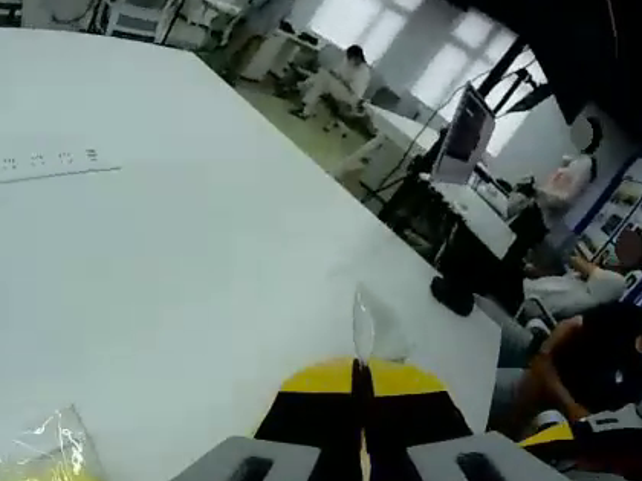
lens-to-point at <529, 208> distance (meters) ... 1.788
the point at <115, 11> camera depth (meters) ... 1.543
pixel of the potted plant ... not found
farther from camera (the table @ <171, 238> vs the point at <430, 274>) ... point at <430, 274>
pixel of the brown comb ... brown comb not found
